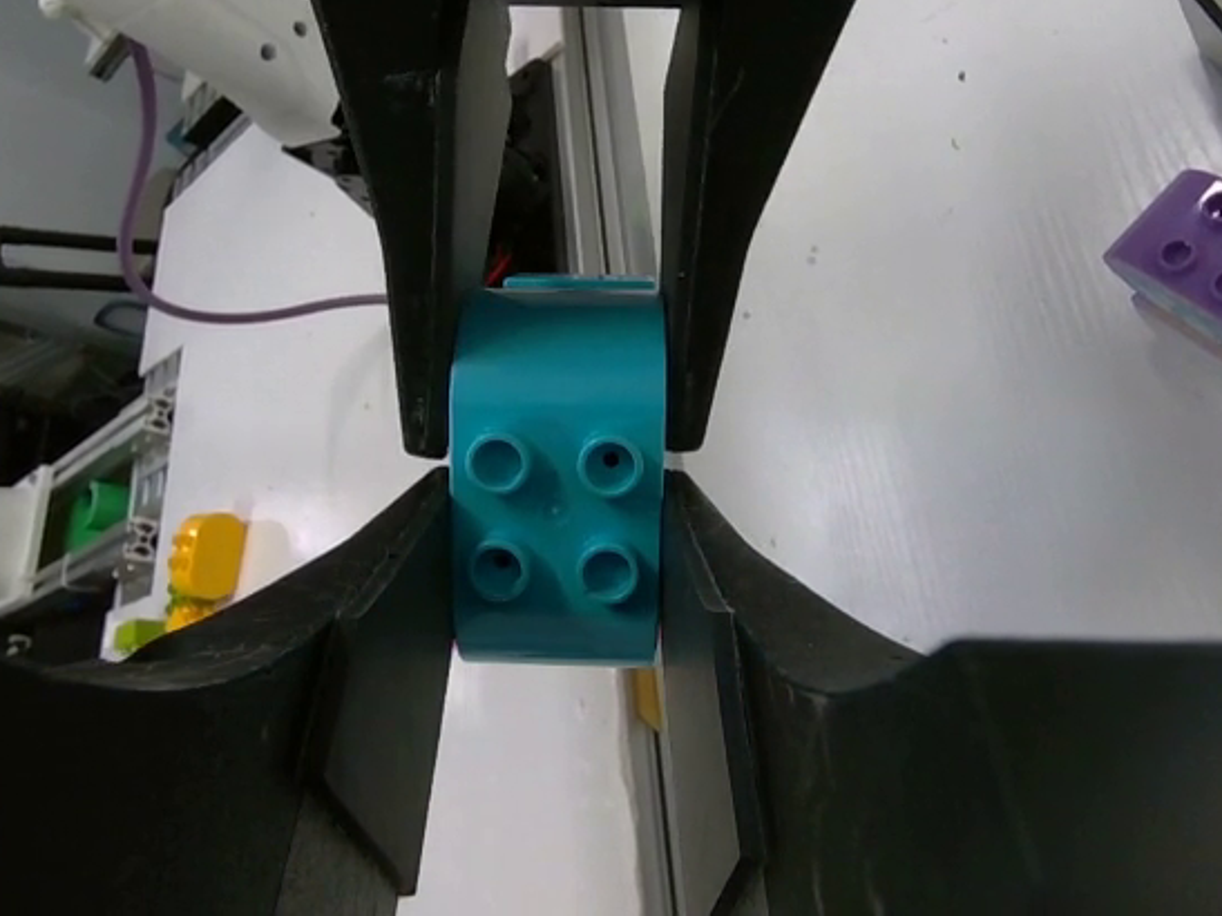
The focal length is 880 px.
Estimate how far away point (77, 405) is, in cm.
228.7
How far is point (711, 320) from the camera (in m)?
0.127
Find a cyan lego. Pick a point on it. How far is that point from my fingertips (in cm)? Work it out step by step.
Where the fingertips would meet: pixel (559, 486), depth ≈ 14.9 cm
Cyan lego: pixel (557, 514), depth ≈ 12.8 cm
Ahead = object depth - fingertip depth = 12.8 - 14.9 = -2.1 cm
Right of the fingertips ≈ 0.1 cm
Down from the fingertips ≈ 0.2 cm
Total distance = sqrt(ahead^2 + right^2 + down^2) = sqrt((-2.1)^2 + 0.1^2 + 0.2^2) = 2.1 cm
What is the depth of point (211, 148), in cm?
96.1
